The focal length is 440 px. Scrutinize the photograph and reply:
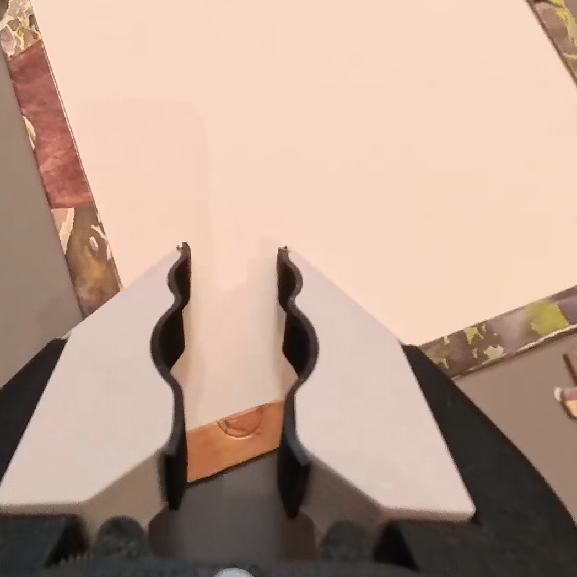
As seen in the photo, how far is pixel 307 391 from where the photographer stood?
0.08 m

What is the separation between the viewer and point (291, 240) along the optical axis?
15.9 centimetres

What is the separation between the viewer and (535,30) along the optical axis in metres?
0.19

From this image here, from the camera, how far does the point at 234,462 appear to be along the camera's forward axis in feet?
0.46

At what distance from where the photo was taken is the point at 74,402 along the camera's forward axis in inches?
2.95

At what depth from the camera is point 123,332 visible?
92mm

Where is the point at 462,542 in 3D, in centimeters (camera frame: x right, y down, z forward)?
(2.3, 3.4, 6.2)

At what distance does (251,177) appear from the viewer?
16.3cm

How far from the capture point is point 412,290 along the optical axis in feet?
0.53

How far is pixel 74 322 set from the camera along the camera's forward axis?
0.14m
